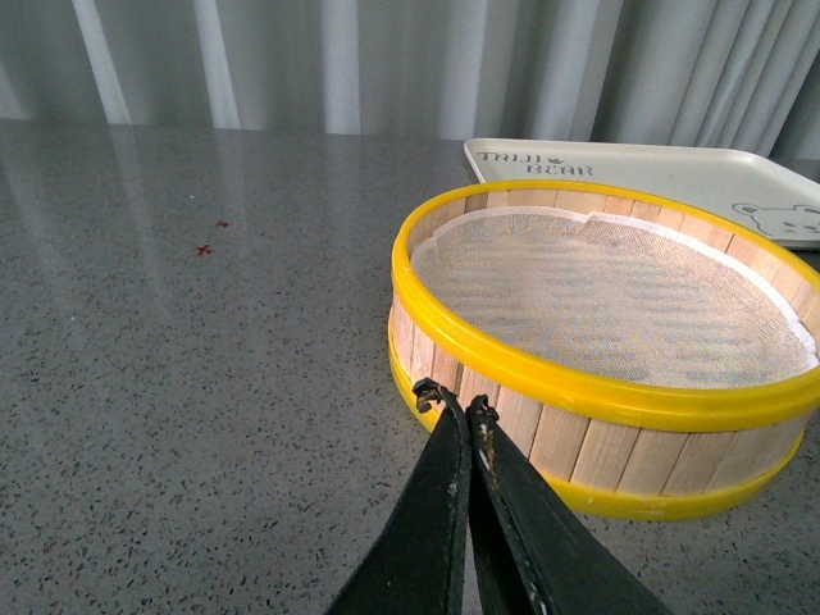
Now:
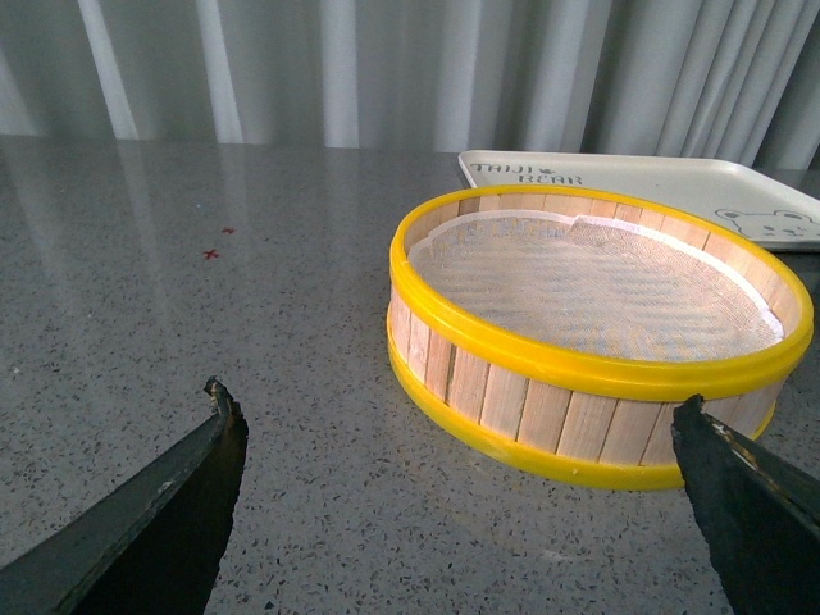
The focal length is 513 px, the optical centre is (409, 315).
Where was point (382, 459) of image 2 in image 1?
[382, 483]
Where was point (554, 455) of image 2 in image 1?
[567, 483]
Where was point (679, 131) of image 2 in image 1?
[694, 120]
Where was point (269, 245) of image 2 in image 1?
[265, 240]
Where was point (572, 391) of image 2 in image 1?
[590, 418]
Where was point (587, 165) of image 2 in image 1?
[598, 155]
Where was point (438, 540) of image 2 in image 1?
hidden
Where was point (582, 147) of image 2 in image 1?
[593, 134]
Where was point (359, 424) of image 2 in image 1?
[357, 443]
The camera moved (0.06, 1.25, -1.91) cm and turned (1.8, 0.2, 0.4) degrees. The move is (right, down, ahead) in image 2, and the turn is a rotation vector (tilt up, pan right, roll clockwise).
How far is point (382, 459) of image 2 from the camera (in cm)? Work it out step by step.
In image 1: (382, 483)
Lens distortion: small
Corrected for the turn = (382, 483) rotated by (-1.8, -0.2, -0.4) degrees = (381, 501)
Disparity in y = 501 - 459 = 42 px
Pixels from centre = 501 - 315 = 186 px
Depth = (focal length * move down - pixels from centre * move ahead) / disparity = (513 * 1.25 - 186 * (-1.91)) / 42 = (641.25 - (-355.26)) / 42 = 996.51 / 42 = 23.7 cm
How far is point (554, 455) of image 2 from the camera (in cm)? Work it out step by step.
In image 1: (567, 483)
Lens distortion: small
Corrected for the turn = (567, 483) rotated by (-1.8, -0.2, -0.4) degrees = (568, 500)
Disparity in y = 500 - 455 = 45 px
Pixels from centre = 500 - 315 = 185 px
Depth = (focal length * move down - pixels from centre * move ahead) / disparity = (513 * 1.25 - 185 * (-1.91)) / 45 = (641.25 - (-353.35)) / 45 = 994.6 / 45 = 22.1 cm
